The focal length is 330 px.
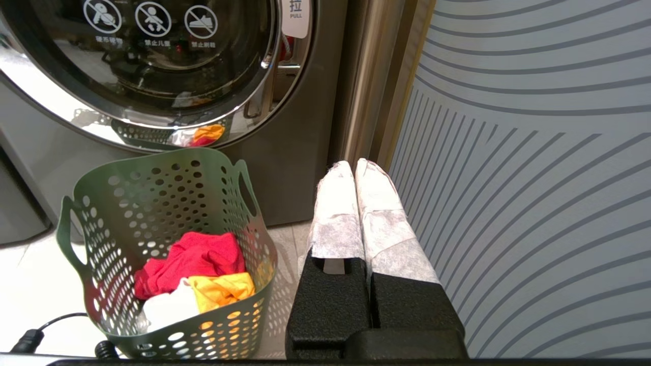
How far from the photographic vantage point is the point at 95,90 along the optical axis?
0.59 meters

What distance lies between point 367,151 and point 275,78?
28.9 centimetres

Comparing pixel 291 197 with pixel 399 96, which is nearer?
pixel 399 96

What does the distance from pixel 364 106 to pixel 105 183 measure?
555 mm

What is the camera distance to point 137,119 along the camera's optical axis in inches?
24.75

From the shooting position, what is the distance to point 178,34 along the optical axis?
1.840ft

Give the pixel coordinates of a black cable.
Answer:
(30,337)

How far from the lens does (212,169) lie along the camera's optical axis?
71.8cm

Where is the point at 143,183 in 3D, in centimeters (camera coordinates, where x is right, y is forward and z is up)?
(-37.9, 67.9, 0.1)

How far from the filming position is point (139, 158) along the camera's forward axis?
0.65 metres

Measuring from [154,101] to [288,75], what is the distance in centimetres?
26.4

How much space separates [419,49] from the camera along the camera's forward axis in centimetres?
65.2

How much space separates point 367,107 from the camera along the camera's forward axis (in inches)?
28.96

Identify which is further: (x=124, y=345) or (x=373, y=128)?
(x=373, y=128)

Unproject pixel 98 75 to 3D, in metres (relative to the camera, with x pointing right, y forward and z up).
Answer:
(-0.402, 0.574, 0.192)

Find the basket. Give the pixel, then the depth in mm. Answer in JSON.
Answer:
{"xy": [152, 188], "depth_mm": 697}

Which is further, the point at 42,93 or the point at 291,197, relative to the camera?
the point at 291,197

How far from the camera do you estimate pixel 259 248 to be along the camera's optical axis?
1.950ft

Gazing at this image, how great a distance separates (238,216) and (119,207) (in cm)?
24.8
